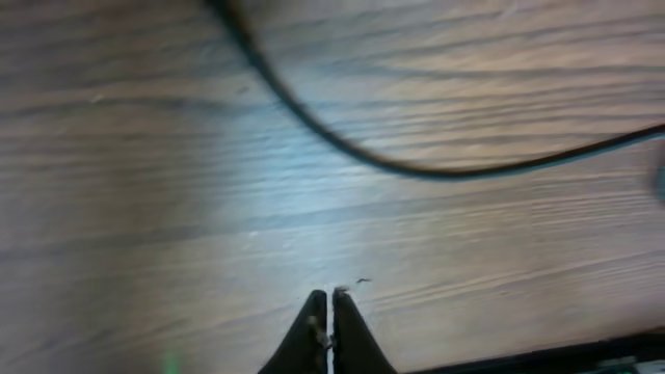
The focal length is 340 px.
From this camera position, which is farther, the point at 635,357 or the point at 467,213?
the point at 635,357

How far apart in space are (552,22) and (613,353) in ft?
1.493

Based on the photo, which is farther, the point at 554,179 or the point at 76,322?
the point at 76,322

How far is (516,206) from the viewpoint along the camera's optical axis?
0.180 metres

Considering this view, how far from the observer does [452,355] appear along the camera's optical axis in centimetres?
35.8

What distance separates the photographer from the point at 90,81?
10.3 centimetres

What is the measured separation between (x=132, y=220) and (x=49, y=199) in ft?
0.101

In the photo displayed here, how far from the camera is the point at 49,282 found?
0.174 metres

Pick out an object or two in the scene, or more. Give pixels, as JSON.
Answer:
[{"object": "long strand", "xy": [417, 170]}]

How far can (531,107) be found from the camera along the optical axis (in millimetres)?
133

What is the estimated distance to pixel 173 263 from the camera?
17.6cm

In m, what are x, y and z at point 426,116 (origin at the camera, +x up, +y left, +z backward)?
(0.027, -0.036, -0.130)

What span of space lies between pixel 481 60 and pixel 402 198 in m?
0.071

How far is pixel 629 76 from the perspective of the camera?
12.9 cm

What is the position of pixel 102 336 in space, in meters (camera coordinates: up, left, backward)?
(-0.100, 0.155, -0.224)

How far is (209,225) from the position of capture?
15.9 centimetres

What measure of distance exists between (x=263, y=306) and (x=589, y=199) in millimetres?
206

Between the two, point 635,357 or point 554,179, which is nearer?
point 554,179
